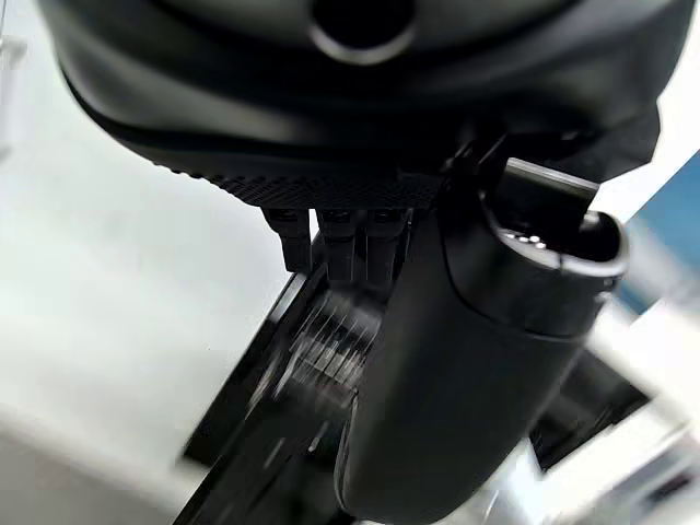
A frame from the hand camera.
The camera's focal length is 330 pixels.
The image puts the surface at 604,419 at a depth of 22.2in.
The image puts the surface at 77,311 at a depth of 20.4in.
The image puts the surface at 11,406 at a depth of 23.7in.
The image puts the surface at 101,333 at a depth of 21.0in.
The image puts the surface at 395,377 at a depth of 3.1in.
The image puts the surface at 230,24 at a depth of 1.7in.
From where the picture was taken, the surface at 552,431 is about 22.8in away.
